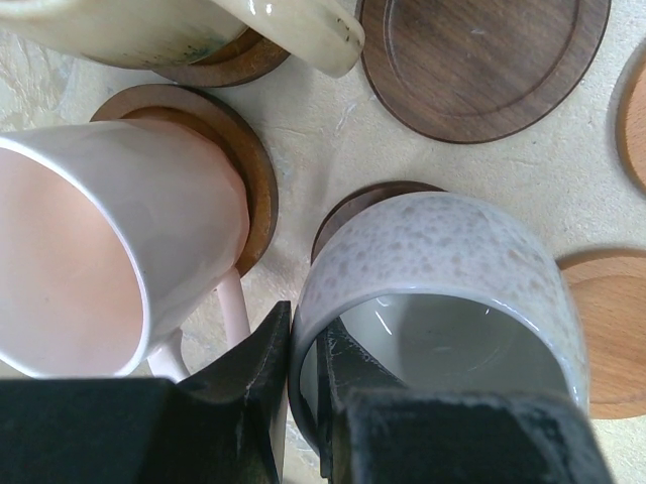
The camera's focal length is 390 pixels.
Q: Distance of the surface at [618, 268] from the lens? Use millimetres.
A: 168 millimetres
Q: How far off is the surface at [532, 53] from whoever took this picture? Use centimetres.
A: 14.7 centimetres
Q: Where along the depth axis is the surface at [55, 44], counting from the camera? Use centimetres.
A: 10.8 centimetres
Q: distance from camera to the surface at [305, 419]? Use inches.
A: 4.7 inches
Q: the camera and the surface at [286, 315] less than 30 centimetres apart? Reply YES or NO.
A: YES
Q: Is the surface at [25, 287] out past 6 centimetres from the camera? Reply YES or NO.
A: YES
